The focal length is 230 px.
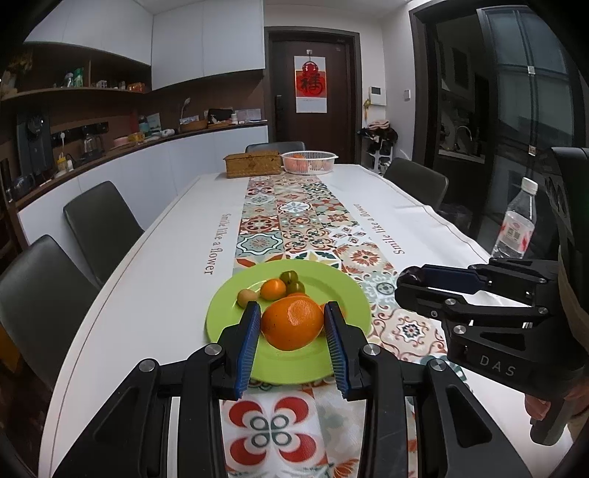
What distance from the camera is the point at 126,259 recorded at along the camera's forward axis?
436mm

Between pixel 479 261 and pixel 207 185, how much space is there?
1.006 metres

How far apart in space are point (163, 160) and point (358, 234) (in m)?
1.691

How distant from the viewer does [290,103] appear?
1.985m

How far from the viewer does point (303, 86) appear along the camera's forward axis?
1.897 metres

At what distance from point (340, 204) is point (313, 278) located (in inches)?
14.36

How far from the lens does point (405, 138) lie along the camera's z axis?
171.2cm

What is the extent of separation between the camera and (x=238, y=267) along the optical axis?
1.332 feet

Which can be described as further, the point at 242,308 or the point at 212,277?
the point at 212,277

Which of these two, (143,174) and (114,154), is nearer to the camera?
(114,154)

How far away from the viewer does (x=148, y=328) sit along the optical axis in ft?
0.913

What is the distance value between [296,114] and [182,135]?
3.810ft

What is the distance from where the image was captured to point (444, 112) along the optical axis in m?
1.855

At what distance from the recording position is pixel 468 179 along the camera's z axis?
177.6cm

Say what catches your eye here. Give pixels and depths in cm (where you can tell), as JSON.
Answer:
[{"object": "water bottle", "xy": [515, 224]}, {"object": "wicker box", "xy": [252, 166], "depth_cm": 95.8}, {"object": "white cloth", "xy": [166, 287], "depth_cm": 35.9}, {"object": "green plate", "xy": [346, 294], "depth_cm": 31.4}, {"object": "patterned runner", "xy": [295, 221], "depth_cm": 55.8}]

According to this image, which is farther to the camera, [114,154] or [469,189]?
[469,189]

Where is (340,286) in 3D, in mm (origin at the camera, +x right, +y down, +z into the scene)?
(72, 54, 329)

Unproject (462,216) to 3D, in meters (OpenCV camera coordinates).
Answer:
(1.656, -0.321, 1.732)
